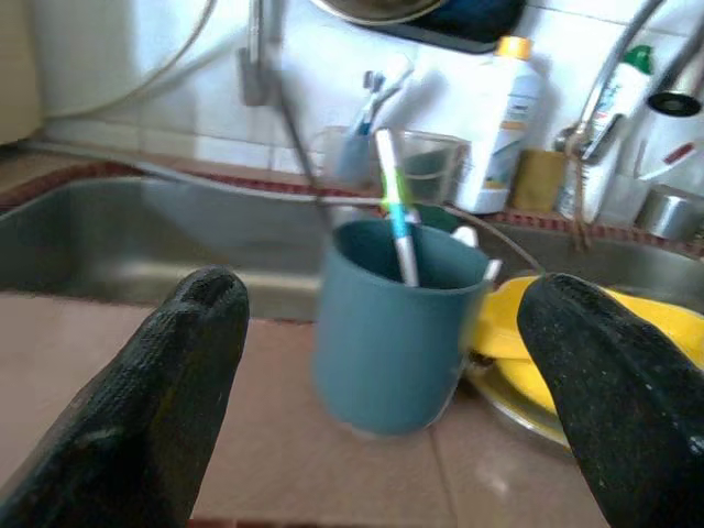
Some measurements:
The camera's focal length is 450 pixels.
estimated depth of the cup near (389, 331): 196 mm
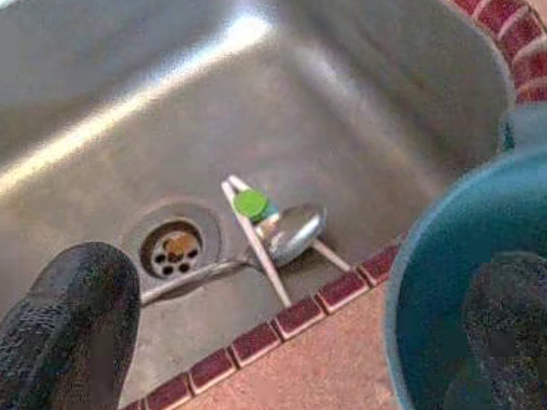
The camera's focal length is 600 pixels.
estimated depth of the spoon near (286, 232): 400 mm
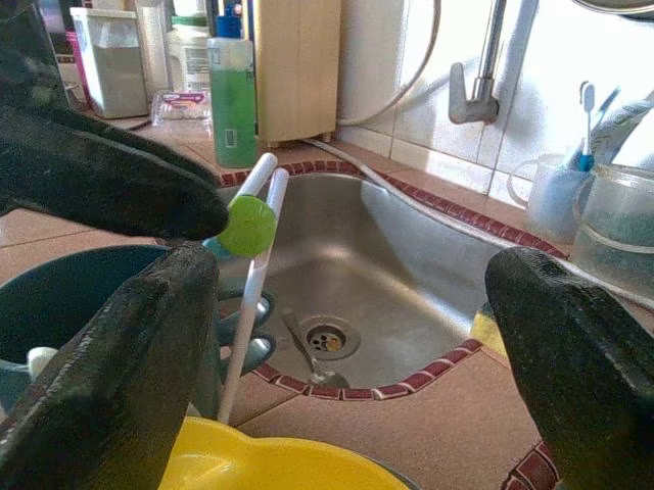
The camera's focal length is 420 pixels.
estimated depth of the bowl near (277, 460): 142 mm
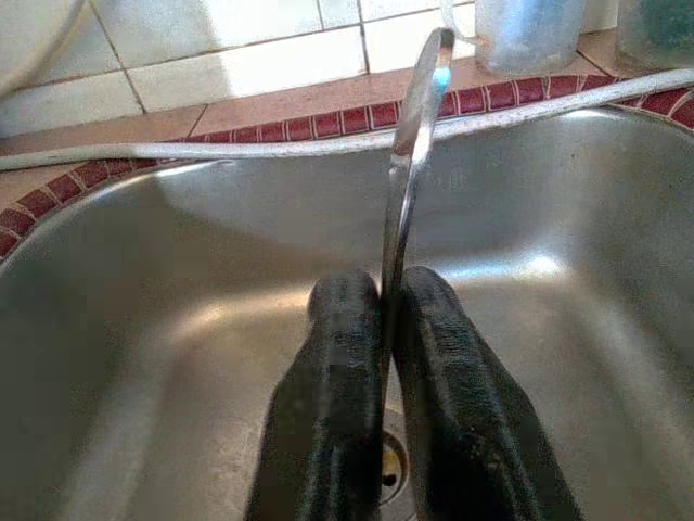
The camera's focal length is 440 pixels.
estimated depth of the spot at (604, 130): 254 mm
